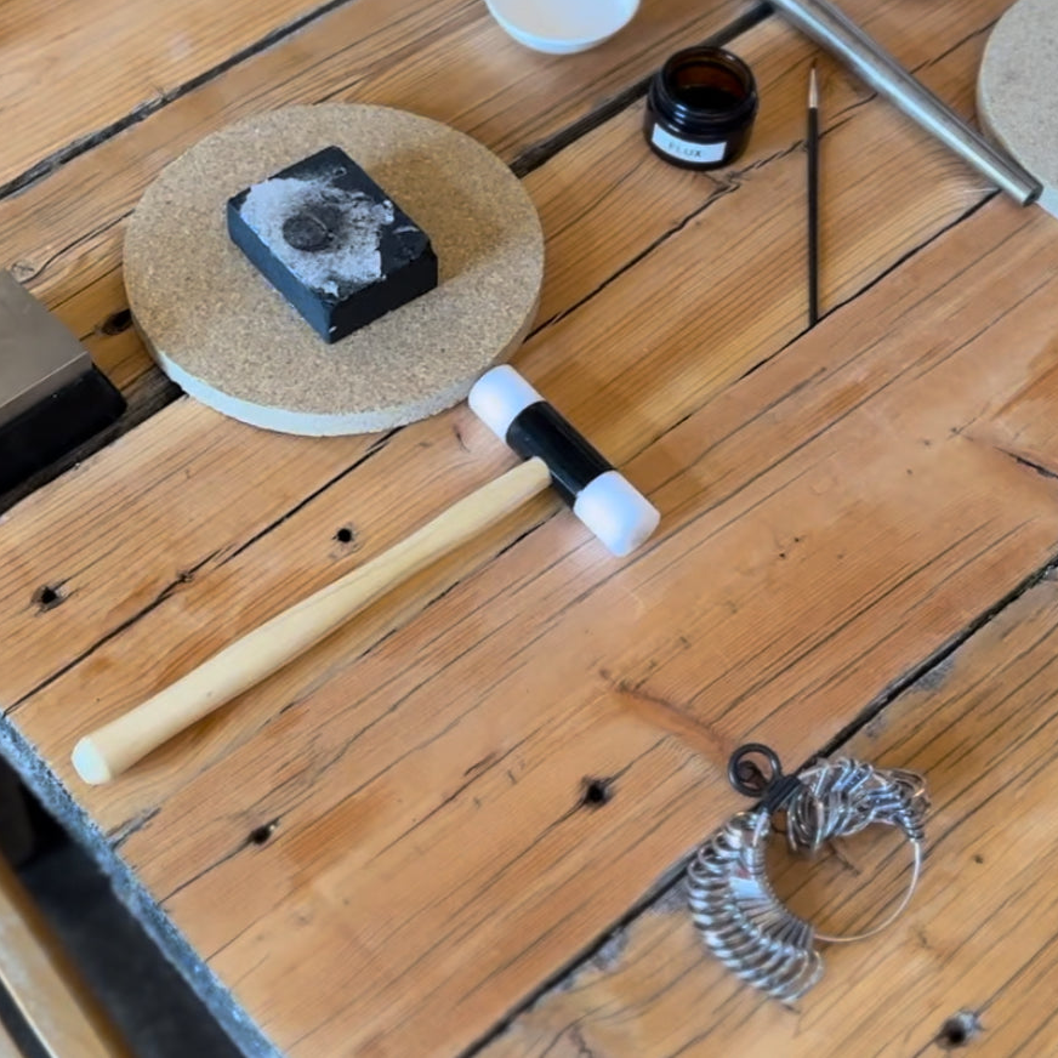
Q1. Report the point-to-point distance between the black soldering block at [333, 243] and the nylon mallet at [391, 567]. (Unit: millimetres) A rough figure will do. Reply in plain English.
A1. Straight line: 141 mm.

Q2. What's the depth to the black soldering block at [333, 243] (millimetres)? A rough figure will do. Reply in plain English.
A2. 1062 mm or so.

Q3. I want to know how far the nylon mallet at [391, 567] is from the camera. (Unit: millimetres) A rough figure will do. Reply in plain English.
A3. Its depth is about 1010 mm.

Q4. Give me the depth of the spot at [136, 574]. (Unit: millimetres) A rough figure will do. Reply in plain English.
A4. About 1021 mm from the camera.

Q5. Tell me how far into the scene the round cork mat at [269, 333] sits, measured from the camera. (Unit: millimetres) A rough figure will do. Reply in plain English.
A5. That's 1071 mm.

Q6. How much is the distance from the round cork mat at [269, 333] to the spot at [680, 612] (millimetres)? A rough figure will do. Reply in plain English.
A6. roughly 205 mm

